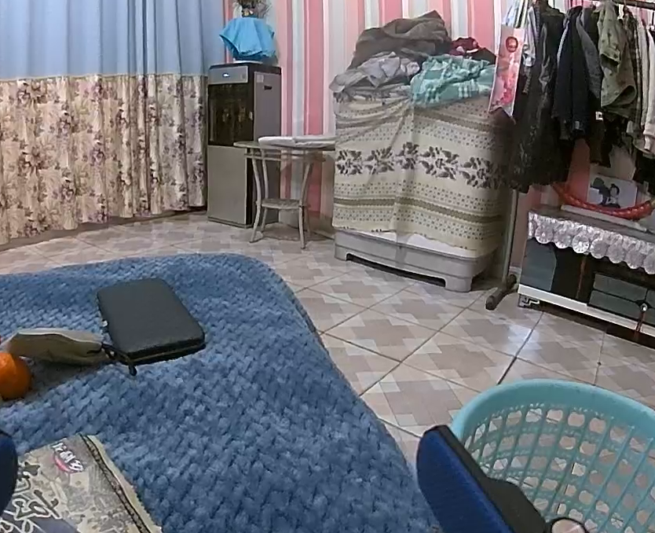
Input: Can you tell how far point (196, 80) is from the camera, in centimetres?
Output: Approx. 296.0 cm
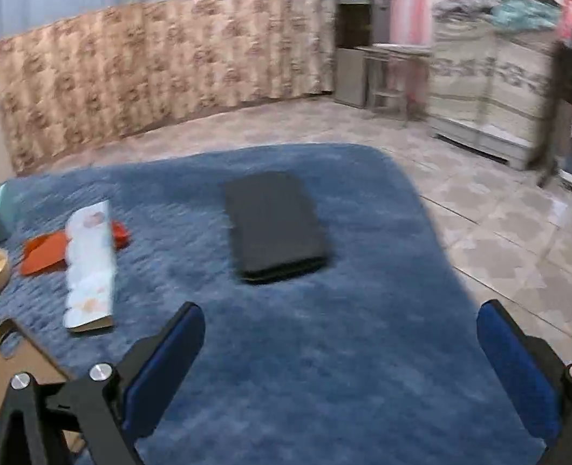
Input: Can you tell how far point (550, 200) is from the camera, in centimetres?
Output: Approx. 126.5 cm
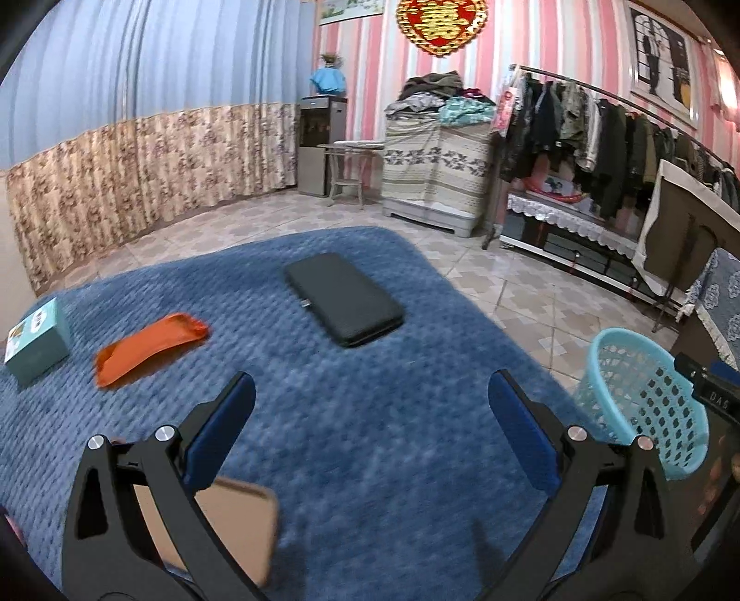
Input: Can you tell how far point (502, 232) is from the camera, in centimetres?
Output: Approx. 186.0 cm
